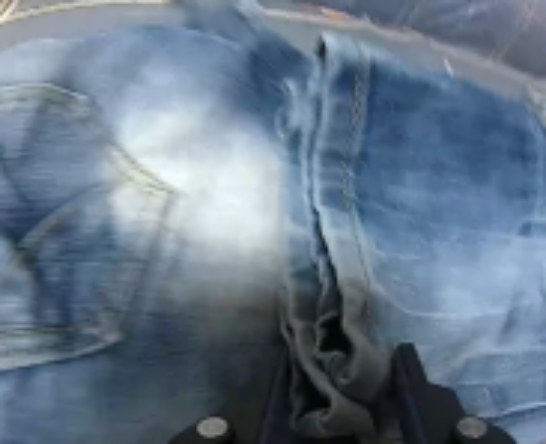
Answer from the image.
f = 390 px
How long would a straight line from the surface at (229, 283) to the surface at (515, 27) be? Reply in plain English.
The surface at (229, 283) and the surface at (515, 27) sit about 50.6 cm from each other.
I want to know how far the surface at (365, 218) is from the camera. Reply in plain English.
In this image, the depth of the surface at (365, 218) is roughly 14.0 cm.
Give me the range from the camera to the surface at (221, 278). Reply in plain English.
The z-distance from the camera to the surface at (221, 278) is 13.5 cm.
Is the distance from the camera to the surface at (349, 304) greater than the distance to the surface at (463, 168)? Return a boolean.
false
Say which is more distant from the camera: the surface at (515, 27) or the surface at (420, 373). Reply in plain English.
When the surface at (515, 27) and the surface at (420, 373) are compared by camera distance, the farther is the surface at (515, 27).
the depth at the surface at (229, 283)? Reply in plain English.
The z-distance from the camera to the surface at (229, 283) is 13.4 cm.
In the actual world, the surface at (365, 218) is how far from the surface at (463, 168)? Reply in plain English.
The real-world distance between the surface at (365, 218) and the surface at (463, 168) is approximately 5.9 cm.
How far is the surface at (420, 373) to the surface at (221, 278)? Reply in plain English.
The vector from the surface at (420, 373) to the surface at (221, 278) has a length of 7.5 cm.
